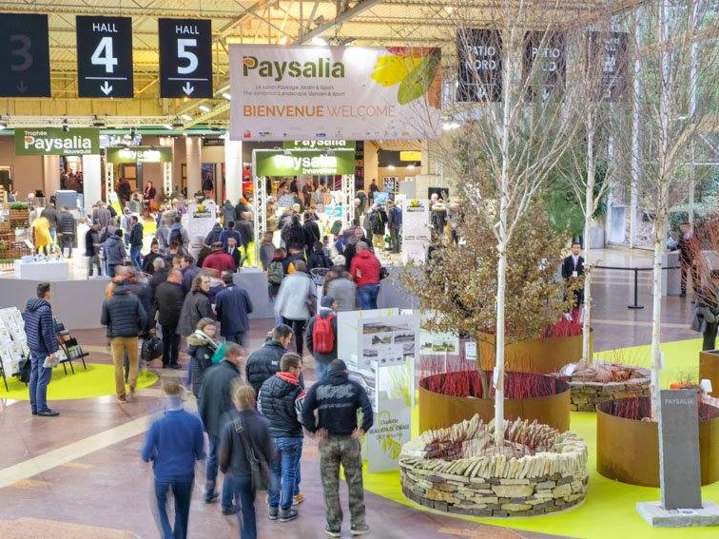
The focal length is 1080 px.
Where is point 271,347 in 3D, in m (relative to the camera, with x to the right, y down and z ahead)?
(-0.77, 0.68, 9.44)

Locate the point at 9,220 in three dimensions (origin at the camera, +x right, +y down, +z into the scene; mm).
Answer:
(-9242, -1304, 28567)

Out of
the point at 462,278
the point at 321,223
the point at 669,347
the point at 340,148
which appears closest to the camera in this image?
the point at 462,278

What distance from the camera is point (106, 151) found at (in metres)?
43.6

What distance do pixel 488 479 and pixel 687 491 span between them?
158cm

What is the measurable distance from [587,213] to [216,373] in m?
6.33

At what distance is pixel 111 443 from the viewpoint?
11.1 metres

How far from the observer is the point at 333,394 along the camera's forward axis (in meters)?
8.08

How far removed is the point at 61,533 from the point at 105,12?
66.1 feet

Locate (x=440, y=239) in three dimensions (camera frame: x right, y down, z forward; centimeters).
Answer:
(83, -31, 1104)

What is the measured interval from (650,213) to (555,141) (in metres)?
2.06

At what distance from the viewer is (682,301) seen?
21.1 meters

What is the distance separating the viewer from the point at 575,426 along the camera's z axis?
11733 mm

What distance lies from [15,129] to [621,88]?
28706mm

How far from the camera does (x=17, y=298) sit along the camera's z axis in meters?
18.3

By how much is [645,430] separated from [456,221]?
9.89ft

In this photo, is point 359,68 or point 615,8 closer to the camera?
point 615,8

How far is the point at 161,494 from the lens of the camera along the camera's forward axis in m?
7.60

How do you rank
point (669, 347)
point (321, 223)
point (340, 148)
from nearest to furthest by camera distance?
point (669, 347), point (340, 148), point (321, 223)

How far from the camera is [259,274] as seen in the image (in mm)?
19329

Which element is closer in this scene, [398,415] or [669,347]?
[398,415]

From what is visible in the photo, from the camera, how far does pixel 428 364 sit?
1307cm
